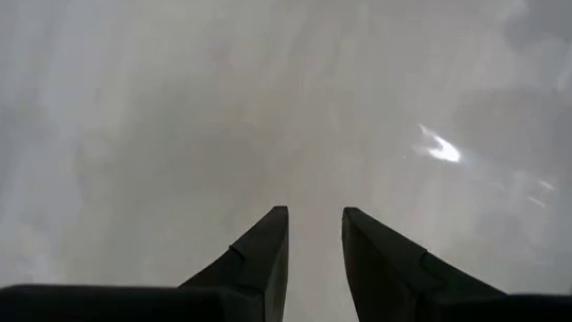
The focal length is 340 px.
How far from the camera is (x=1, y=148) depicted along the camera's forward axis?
0.483 feet

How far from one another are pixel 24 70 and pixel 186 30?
0.073 meters

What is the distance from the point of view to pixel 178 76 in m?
0.168

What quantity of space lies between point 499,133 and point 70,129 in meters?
0.268

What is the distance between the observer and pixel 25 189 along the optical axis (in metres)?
0.153

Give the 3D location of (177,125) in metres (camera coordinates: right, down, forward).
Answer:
(-0.055, -0.018, 0.172)

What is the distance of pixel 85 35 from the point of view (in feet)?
0.496

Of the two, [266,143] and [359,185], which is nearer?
[266,143]

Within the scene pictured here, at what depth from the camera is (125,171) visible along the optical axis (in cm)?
16.7

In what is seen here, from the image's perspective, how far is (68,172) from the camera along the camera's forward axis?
15.8 cm

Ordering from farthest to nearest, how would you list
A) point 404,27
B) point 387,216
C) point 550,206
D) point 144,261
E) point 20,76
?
point 550,206
point 387,216
point 404,27
point 144,261
point 20,76

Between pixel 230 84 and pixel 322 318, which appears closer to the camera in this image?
pixel 230 84

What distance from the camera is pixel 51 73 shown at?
0.149 meters

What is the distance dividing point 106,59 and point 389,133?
0.162 metres

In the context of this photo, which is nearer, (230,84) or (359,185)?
(230,84)

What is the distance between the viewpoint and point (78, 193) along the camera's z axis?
6.35 inches

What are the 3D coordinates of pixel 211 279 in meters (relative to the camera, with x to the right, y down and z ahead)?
(-0.014, 0.022, 0.062)

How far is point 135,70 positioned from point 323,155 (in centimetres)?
11.0

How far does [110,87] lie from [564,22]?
301 mm

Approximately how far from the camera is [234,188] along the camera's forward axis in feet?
0.615

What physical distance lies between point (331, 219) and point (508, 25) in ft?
0.578

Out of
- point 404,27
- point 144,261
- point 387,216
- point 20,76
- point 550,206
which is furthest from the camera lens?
point 550,206

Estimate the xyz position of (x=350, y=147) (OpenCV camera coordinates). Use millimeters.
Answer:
(38, -8, 208)
